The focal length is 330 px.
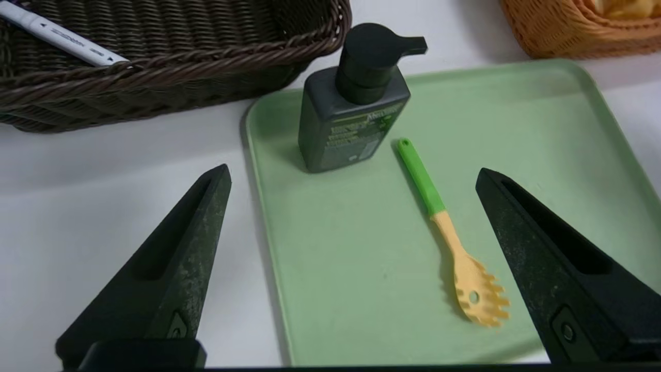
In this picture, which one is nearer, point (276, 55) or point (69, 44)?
point (276, 55)

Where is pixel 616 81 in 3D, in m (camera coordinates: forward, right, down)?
(0.398, 0.346, -0.129)

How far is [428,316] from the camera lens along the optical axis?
271mm

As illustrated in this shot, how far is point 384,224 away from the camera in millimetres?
292

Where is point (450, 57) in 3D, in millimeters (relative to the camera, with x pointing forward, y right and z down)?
(371, 135, -146)

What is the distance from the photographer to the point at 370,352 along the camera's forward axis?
0.839 ft

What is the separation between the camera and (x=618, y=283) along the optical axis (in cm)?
7.3

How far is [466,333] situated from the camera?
27.1 cm

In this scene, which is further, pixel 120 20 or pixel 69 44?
pixel 120 20

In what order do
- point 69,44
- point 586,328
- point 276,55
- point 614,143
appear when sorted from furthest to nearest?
point 614,143 > point 69,44 > point 276,55 > point 586,328

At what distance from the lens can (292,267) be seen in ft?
0.881

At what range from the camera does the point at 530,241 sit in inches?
3.58

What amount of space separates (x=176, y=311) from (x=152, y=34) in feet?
1.061

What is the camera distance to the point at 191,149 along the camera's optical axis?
291 mm

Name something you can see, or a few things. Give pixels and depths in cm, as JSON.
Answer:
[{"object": "white marker", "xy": [67, 38], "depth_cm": 28.2}, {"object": "dark pump bottle", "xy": [356, 129], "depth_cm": 23.0}]

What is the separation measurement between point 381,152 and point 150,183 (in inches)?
8.05

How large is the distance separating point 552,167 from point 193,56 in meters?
0.346

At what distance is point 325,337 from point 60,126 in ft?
0.889
